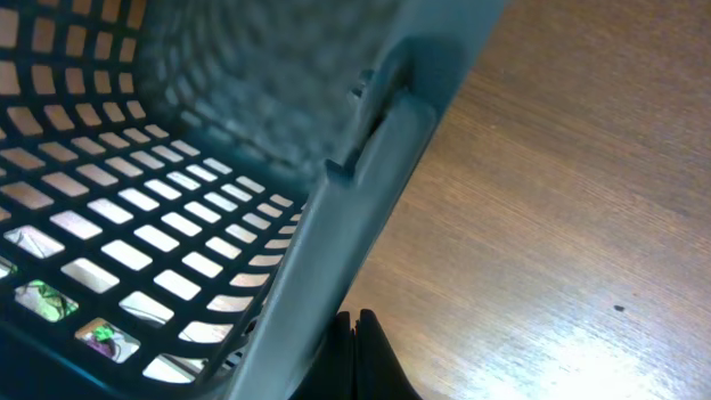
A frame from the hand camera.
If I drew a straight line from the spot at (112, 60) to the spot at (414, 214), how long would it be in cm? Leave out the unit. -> 31.6
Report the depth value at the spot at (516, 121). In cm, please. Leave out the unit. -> 31.8
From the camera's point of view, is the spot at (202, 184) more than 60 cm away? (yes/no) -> No.
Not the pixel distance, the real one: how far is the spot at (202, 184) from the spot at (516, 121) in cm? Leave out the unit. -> 27.9
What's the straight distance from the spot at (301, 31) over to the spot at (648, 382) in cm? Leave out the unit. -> 45.8
